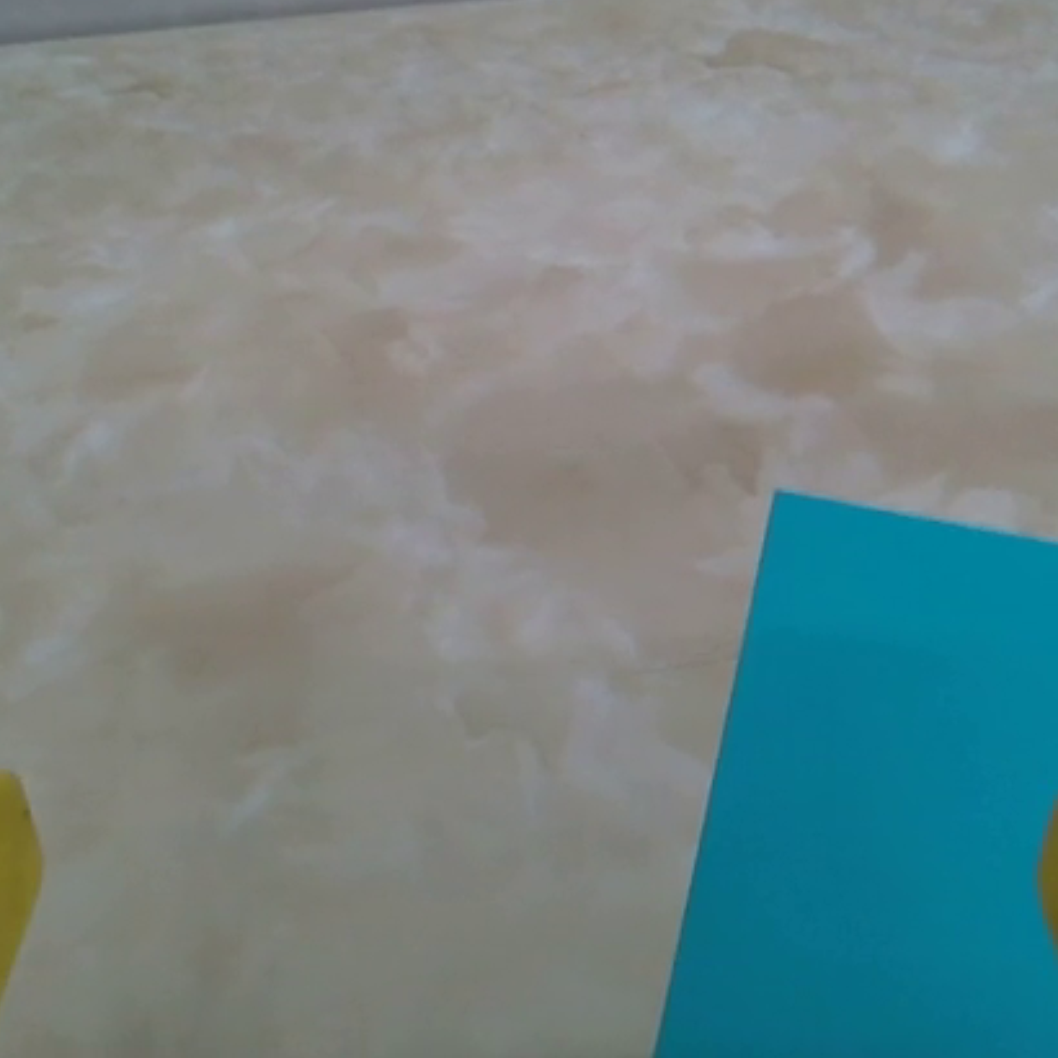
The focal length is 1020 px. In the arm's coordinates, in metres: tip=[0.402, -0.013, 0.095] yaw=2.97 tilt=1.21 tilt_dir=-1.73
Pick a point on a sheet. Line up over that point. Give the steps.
Sheet: at (1012, 785)
Where the gripper would land: (550, 1048)
Error right in the picture ~ 0.079 m
Error up in the picture ~ 0.039 m
Picture right, in the arm's axes = (cos(yaw), sin(yaw)) = (cos(2.97), sin(2.97)) = (-0.985, 0.171)
Picture up, in the arm's axes = (-sin(yaw), cos(yaw)) = (-0.171, -0.985)
Move = error right * picture right + error up * picture up = 0.079 * (-0.985, 0.171) + 0.039 * (-0.171, -0.985) = (-0.084, -0.025) m
New position = tip + move = (0.402, -0.013) + (-0.084, -0.025) = (0.318, -0.038) m
Distance to move = sqrt((-0.084)**2 + (-0.025)**2) = 0.088 m
Lined up to begin with (within 0.02 m)? 0.088 >= 0.02, so no
